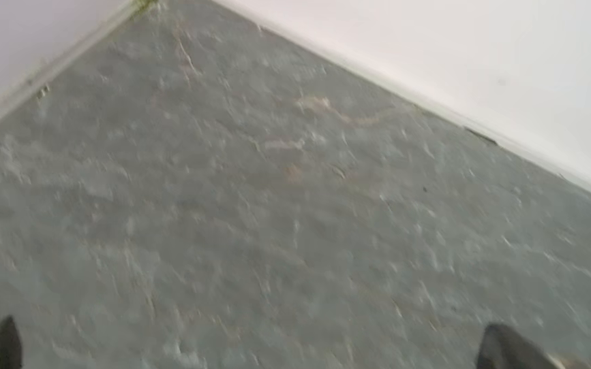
Q: How far from the camera would you say the surface at (4,308) is?
A: Approx. 11.0 inches
Q: In this photo, does the surface at (138,58) lie less than 20 inches from the point the shot was taken from? True or false?
A: True
Q: Which one is more in the foreground, the surface at (457,344) or the surface at (184,39)?
A: The surface at (457,344)
Q: The surface at (583,184) and the surface at (534,291): which is further from the camera?
A: The surface at (583,184)
